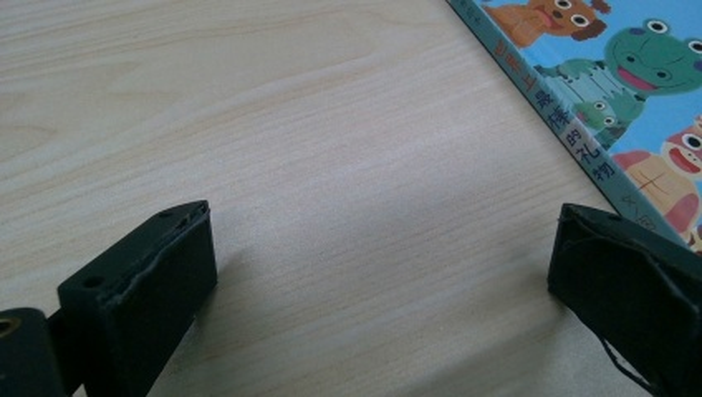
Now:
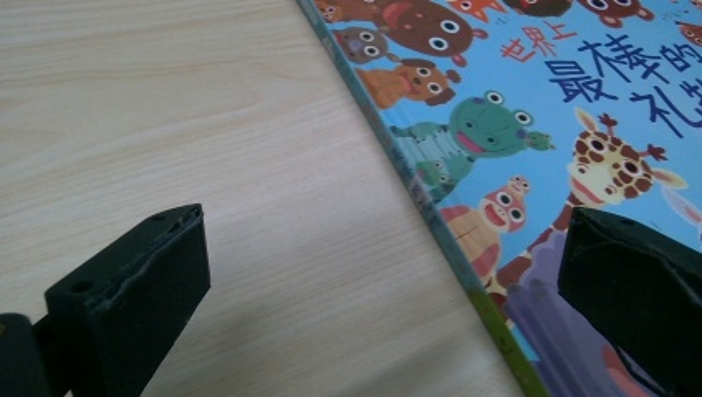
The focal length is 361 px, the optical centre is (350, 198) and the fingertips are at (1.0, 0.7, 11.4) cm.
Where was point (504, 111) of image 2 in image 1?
[672, 41]
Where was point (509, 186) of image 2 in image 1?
[696, 126]
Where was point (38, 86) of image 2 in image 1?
[153, 49]
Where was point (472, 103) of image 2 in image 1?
[630, 34]
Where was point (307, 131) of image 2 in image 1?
[434, 78]
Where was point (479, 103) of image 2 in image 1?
[638, 34]
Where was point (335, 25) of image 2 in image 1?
out of view
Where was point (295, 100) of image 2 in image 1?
[416, 46]
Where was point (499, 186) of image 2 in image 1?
[683, 127]
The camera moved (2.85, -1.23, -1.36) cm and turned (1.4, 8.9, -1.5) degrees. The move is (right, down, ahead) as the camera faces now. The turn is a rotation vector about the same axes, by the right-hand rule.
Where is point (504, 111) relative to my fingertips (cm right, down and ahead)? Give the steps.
Match in image 1: (672, 41)
Lens distortion: small
Without the rotation = (672, 41) rotated by (-1.4, -8.9, 1.5) degrees = (584, 75)
Disparity in x = 584 - 504 = 80 px
Pixels from centre = 584 - 350 = 234 px
Depth = (focal length * move right - pixels from centre * move ahead) / disparity = (361 * 2.85 - 234 * (-1.36)) / 80 = (1028.85 - (-318.24)) / 80 = 1347.09 / 80 = 16.8 cm
Right of the camera = (x - centre x) * depth / focal length = (504 - 350) * 16.8 / 361 = 7.2 cm
Down from the camera = (y - centre y) * depth / focal length = (111 - 198) * 16.8 / 361 = -4.0 cm
Offset = (right, down, depth) - fingertips = (7.2, -4.0, 16.8) - (1.0, 0.7, 11.4) = (6.2, -4.7, 5.4) cm
If I closed now, would that point be between the fingertips? no
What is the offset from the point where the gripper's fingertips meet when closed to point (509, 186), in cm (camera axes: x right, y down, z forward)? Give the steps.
Match in image 1: (696, 126)
Lens distortion: small
Without the rotation = (696, 126) rotated by (-1.4, -8.9, 1.5) degrees = (602, 150)
Disparity in x = 602 - 509 = 93 px
Pixels from centre = 602 - 350 = 252 px
Depth = (focal length * move right - pixels from centre * move ahead) / disparity = (361 * 2.85 - 252 * (-1.36)) / 93 = (1028.85 - (-342.72)) / 93 = 1371.57 / 93 = 14.7 cm
Right of the camera = (x - centre x) * depth / focal length = (509 - 350) * 14.7 / 361 = 6.5 cm
Down from the camera = (y - centre y) * depth / focal length = (186 - 198) * 14.7 / 361 = -0.5 cm
Offset = (right, down, depth) - fingertips = (6.5, -0.5, 14.7) - (1.0, 0.7, 11.4) = (5.5, -1.2, 3.3) cm
If I closed now, would that point be between the fingertips? no
